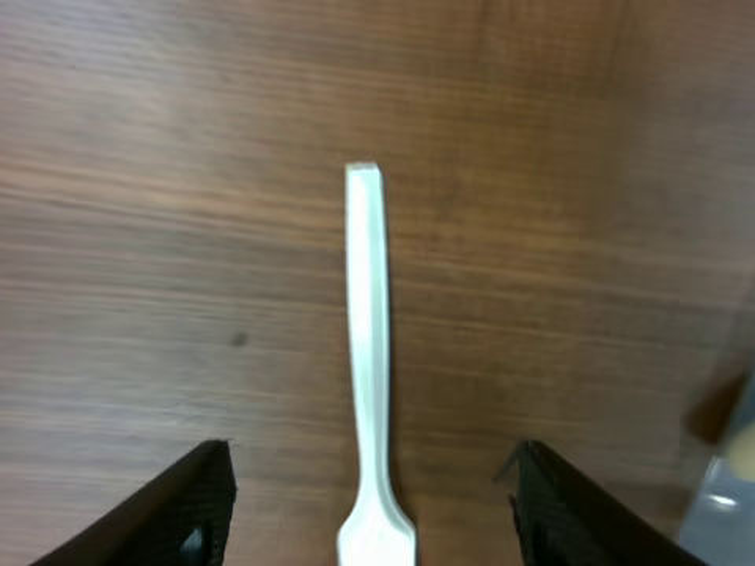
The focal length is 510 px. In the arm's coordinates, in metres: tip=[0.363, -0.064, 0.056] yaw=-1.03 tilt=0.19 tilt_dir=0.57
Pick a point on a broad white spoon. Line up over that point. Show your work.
Broad white spoon: pixel (375, 541)
Spot straight below the gripper: (376, 338)
Error right in the image ≈ 0.000 m
Error up in the image ≈ -0.075 m
Image right, in the arm's axes = (cos(yaw), sin(yaw)) = (cos(-1.03), sin(-1.03)) = (0.515, -0.857)
Image up, in the arm's axes = (-sin(yaw), cos(yaw)) = (0.857, 0.515)
Move = error right × image right + error up × image up = 0.000 × (0.515, -0.857) + (-0.075) × (0.857, 0.515) = (-0.064, -0.039) m
New position = tip + move = (0.363, -0.064) + (-0.064, -0.039) = (0.299, -0.103) m
Distance to move = √((-0.064)² + (-0.039)²) = 0.075 m
Lined up before moving (within 0.02 m)? 0.075 ≥ 0.02, so no
